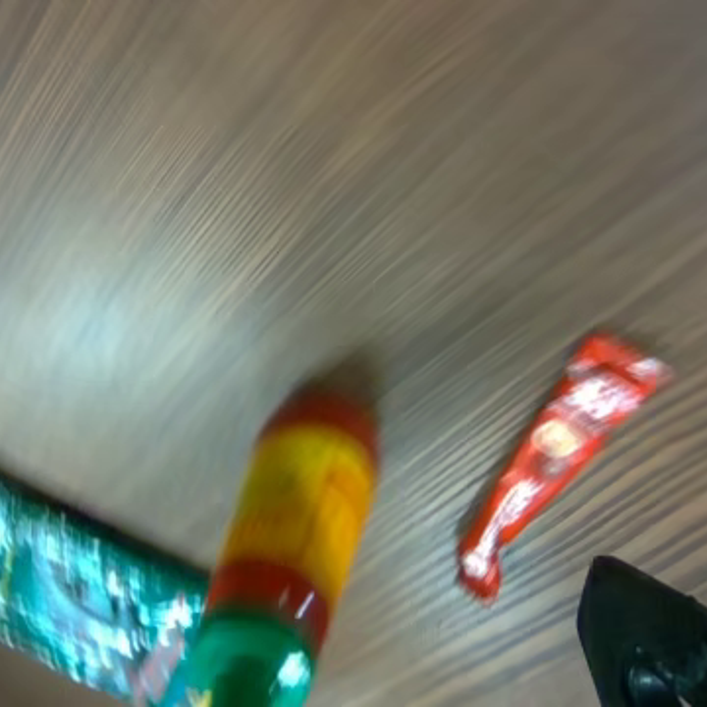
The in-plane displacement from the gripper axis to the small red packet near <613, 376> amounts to 149 mm to the right and 55 mm down.
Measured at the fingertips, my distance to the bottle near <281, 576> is 151 mm.
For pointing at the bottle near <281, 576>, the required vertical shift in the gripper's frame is down.
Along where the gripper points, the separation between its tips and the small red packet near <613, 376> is 180 mm.
